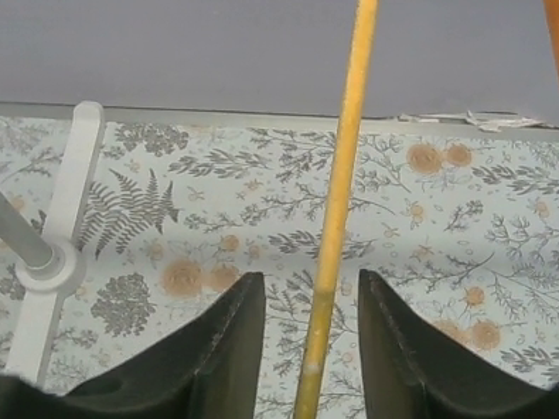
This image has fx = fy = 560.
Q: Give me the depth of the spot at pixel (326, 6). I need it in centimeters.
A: The spot at pixel (326, 6) appears at a camera distance of 51.5 cm.
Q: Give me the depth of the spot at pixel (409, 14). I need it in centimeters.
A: The spot at pixel (409, 14) appears at a camera distance of 51.9 cm.
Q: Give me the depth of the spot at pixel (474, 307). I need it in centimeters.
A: The spot at pixel (474, 307) appears at a camera distance of 53.9 cm.
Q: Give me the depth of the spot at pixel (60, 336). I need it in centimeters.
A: The spot at pixel (60, 336) appears at a camera distance of 53.0 cm.
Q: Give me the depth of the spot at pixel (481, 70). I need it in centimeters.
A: The spot at pixel (481, 70) appears at a camera distance of 58.0 cm.
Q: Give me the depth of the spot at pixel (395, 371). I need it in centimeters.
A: The spot at pixel (395, 371) appears at a camera distance of 8.1 cm.
